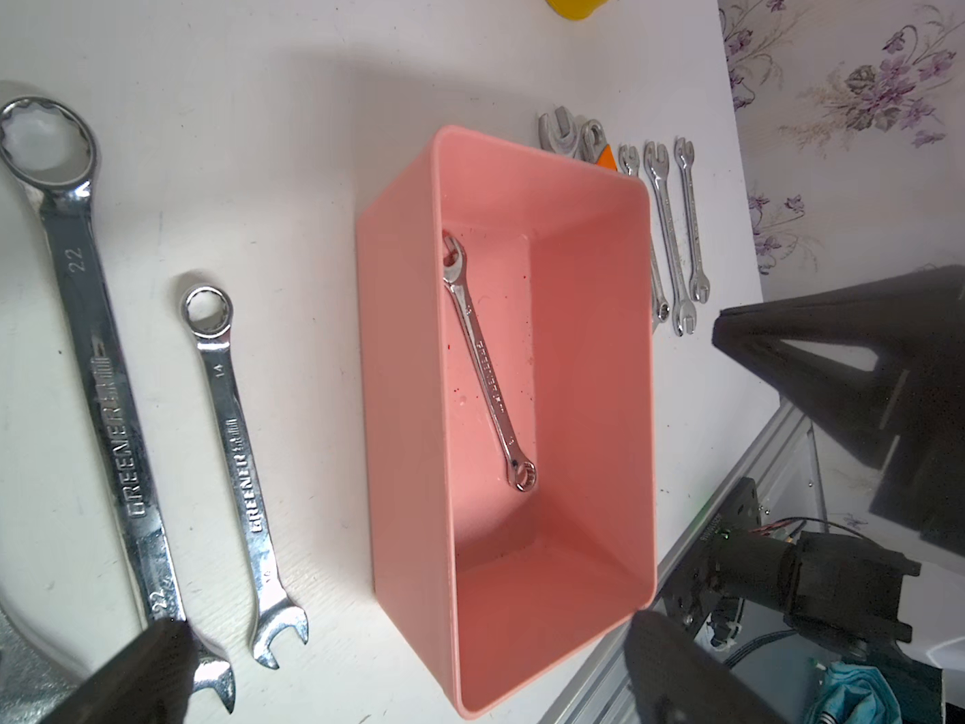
The pink storage box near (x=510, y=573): left or right of the hand? Use a full sentence. -> The pink storage box is positioned to the gripper's right.
The long slim wrench near (x=278, y=615): left or right of the hand? Use a full sentence. -> The long slim wrench near (x=278, y=615) is positioned to the gripper's left.
The small wrench near (x=519, y=468): left or right of the hand? Use a full sentence. -> The small wrench near (x=519, y=468) is positioned to the gripper's right.
Robot, how far forward along the gripper's axis is the small wrench near (x=519, y=468) from your fingertips (cm)? Round it. Use a full sentence. -> Along the tool axis, the small wrench near (x=519, y=468) sits beyond the tool tip by 19 cm.
Along the approach axis only, how far from the fingertips to the pink storage box (cm)? Round it. Use a full sentence. -> The pink storage box lies ahead of the gripper tips, along the gripper axis, by 15 cm.
